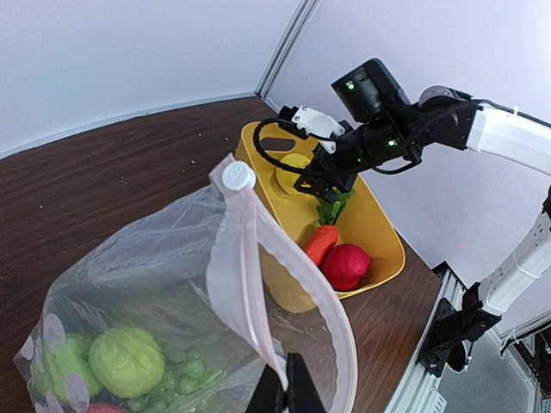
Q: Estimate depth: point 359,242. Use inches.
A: 19.6 in
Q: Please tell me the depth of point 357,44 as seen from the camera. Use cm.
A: 59.2 cm
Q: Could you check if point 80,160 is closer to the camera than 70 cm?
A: yes
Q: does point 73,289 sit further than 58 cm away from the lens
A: no
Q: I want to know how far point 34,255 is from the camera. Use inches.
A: 11.1 in
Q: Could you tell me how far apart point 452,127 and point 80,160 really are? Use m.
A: 0.540 m
